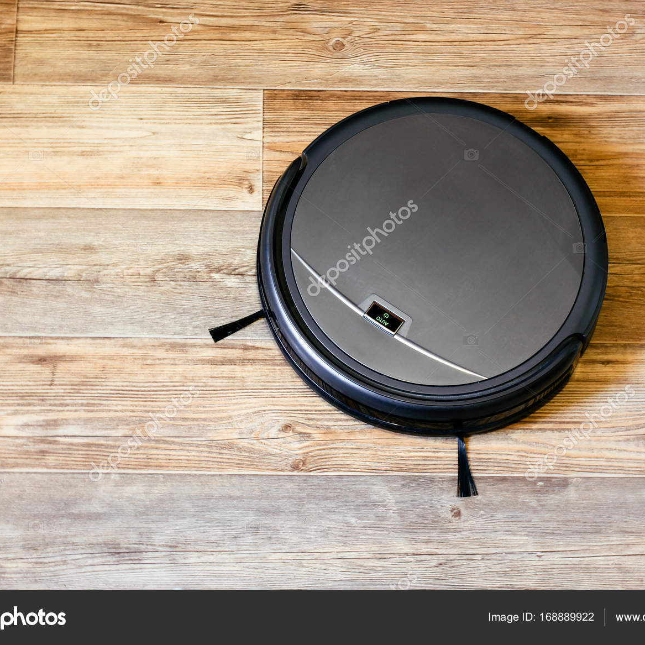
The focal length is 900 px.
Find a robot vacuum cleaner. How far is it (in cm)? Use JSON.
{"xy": [431, 268], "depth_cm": 81.8}
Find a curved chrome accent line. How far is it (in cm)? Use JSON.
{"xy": [395, 337], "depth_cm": 80.6}
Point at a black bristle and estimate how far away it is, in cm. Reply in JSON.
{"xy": [464, 472], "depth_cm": 84.4}
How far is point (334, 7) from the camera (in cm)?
94.5
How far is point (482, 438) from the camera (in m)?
0.859
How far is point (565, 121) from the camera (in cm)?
92.8
